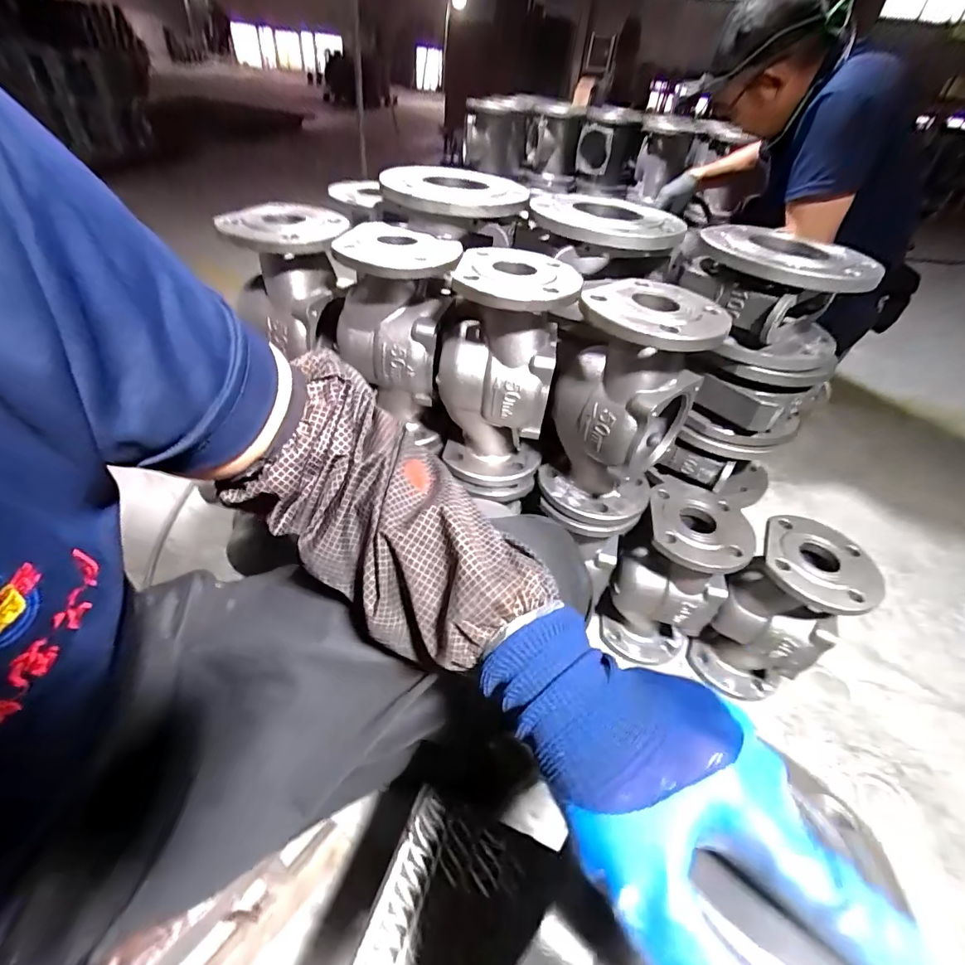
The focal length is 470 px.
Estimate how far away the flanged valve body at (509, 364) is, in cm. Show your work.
Endpoints: (529, 251), (472, 495)
Actual size ~ 33.0 cm
Size in the image = sqrt((529 - 472)**2 + (495 - 251)**2) = 251 px
Distance from the camera = focal length * actual size / size in the image = 470 * 33.0 / 251 = 61.8 cm
